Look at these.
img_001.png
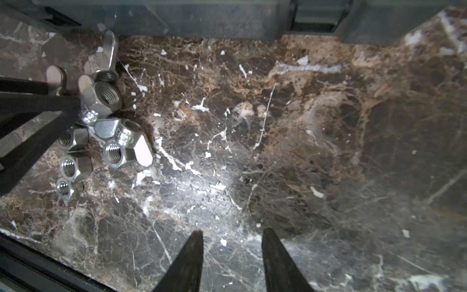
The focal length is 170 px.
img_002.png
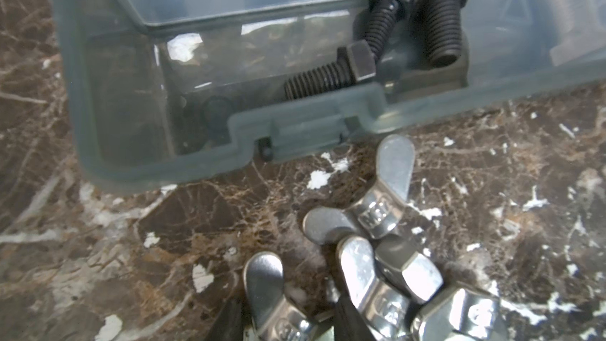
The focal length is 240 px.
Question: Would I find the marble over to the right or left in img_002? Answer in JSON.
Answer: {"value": "left"}

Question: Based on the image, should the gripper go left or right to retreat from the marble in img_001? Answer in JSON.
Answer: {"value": "left"}

